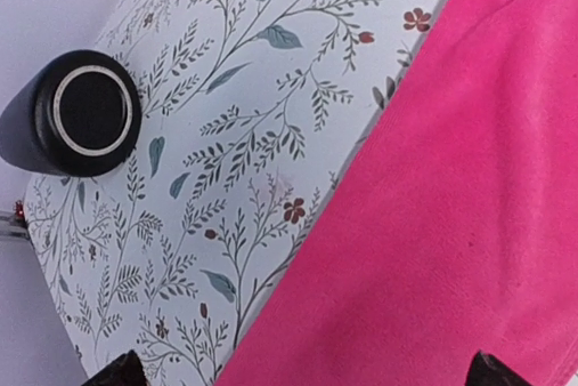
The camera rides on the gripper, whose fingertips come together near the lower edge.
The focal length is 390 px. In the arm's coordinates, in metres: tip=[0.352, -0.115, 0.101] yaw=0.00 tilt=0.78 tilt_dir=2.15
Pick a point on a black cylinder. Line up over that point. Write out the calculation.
Black cylinder: pixel (73, 120)
Going straight down, the gripper lands at: (400, 323)
Error right in the image: about -0.205 m
Error up in the image: about 0.122 m
Image right, in the arm's axes = (cos(yaw), sin(yaw)) = (cos(0.00), sin(0.00)) = (1.000, 0.000)
Image up, in the arm's axes = (-sin(yaw), cos(yaw)) = (0.000, 1.000)
Move = error right * image right + error up * image up = -0.205 * (1.000, 0.000) + 0.122 * (0.000, 1.000) = (-0.205, 0.122) m
Target = tip + move = (0.352, -0.115) + (-0.205, 0.122) = (0.147, 0.007) m
Distance to move = sqrt((-0.205)^2 + 0.122^2) = 0.239 m
Already lined up (within 0.02 m)? 0.239 >= 0.02, so no
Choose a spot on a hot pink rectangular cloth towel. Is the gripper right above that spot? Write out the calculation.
Hot pink rectangular cloth towel: pixel (491, 223)
Going straight down, the gripper lands at: (400, 323)
Error right in the image: about 0.045 m
Error up in the image: about 0.046 m
Image right, in the arm's axes = (cos(yaw), sin(yaw)) = (cos(0.00), sin(0.00)) = (1.000, 0.000)
Image up, in the arm's axes = (-sin(yaw), cos(yaw)) = (0.000, 1.000)
Move = error right * image right + error up * image up = 0.045 * (1.000, 0.000) + 0.046 * (0.000, 1.000) = (0.045, 0.046) m
Target = tip + move = (0.352, -0.115) + (0.045, 0.046) = (0.397, -0.069) m
Distance to move = sqrt(0.045^2 + 0.046^2) = 0.064 m
Lined up (within 0.02 m)? 0.064 >= 0.02, so no
